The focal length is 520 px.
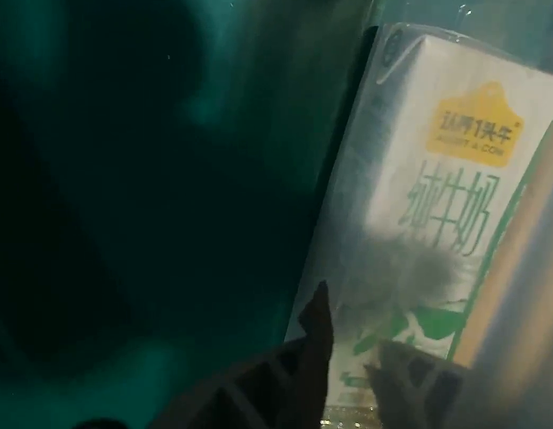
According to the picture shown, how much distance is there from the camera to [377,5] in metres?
0.16

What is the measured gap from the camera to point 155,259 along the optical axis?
19.5 centimetres

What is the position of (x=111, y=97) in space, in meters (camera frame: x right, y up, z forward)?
(-0.055, 0.038, 0.171)

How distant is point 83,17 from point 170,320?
0.11 m

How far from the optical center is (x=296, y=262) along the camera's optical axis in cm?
19.8

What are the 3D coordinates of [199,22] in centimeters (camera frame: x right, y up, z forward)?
(-2.5, 6.0, 16.3)

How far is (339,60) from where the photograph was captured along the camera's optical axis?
0.551 ft

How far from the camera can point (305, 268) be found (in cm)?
19.6

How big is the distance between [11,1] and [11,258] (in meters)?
0.09

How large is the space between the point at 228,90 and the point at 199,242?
0.06m

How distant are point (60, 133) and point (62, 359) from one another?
93 millimetres

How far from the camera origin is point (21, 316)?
0.20m

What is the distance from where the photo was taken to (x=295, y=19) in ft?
0.53

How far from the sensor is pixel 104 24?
0.16 metres

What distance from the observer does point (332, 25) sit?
6.44 inches

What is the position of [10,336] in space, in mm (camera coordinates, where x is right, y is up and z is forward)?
(-106, -48, 207)

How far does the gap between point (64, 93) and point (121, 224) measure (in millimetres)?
48
